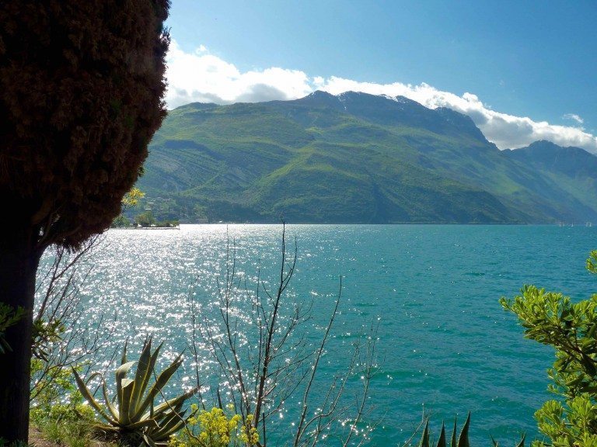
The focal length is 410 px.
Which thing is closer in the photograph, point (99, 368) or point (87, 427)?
point (87, 427)

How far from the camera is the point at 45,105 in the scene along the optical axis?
3.07 meters

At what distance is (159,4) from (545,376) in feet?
61.3

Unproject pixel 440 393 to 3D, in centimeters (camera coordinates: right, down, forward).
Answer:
(509, 609, 1478)

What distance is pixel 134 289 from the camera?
3784cm

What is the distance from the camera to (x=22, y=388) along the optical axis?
145 inches

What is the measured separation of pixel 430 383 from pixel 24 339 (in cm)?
1501

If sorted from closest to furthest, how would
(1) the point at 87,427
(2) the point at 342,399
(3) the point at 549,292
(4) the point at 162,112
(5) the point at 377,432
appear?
1. (3) the point at 549,292
2. (4) the point at 162,112
3. (1) the point at 87,427
4. (5) the point at 377,432
5. (2) the point at 342,399

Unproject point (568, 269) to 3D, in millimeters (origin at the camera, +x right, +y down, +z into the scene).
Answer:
(34421, 5894, 52531)

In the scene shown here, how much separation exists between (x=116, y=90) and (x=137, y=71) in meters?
0.40

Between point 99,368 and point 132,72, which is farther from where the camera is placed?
point 99,368

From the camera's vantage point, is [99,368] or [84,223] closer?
[84,223]

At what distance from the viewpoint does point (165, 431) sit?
18.6 ft

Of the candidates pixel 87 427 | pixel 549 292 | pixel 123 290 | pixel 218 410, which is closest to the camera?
pixel 549 292

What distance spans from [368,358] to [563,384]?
14605mm

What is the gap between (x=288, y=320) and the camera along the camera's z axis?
83.6 ft

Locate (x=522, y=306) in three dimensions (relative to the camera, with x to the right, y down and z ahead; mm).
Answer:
(1362, 503, 2504)

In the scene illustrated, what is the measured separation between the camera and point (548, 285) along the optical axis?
39.7 meters

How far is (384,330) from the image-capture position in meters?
23.2

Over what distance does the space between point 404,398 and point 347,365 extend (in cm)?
339

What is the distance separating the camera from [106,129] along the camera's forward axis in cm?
334

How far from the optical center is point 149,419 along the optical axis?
573 cm

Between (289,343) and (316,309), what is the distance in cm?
862
